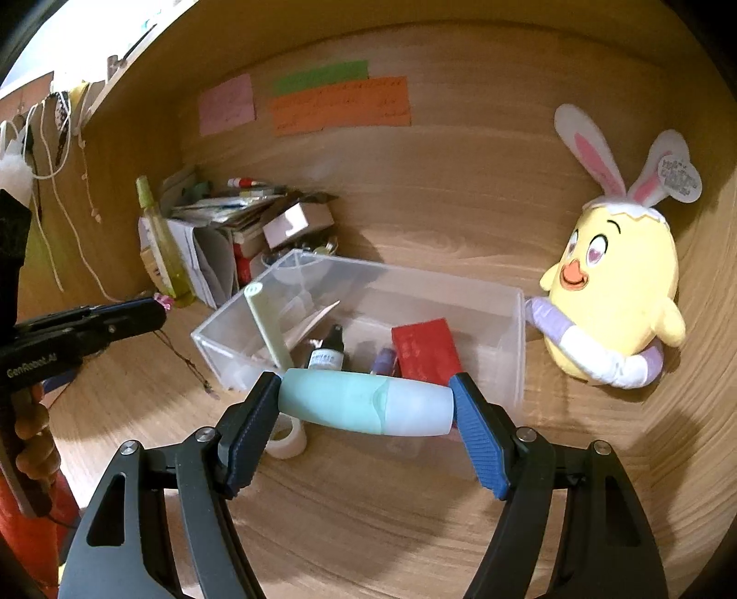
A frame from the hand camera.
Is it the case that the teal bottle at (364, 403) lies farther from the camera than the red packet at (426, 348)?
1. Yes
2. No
2
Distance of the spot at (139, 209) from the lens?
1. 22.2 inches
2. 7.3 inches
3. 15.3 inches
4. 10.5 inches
3
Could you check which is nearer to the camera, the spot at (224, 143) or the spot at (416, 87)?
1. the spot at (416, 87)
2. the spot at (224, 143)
1
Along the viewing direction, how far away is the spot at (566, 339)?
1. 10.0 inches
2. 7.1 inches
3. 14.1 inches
2
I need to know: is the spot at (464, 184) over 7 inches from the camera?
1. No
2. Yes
2
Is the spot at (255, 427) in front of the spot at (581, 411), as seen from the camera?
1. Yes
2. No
1
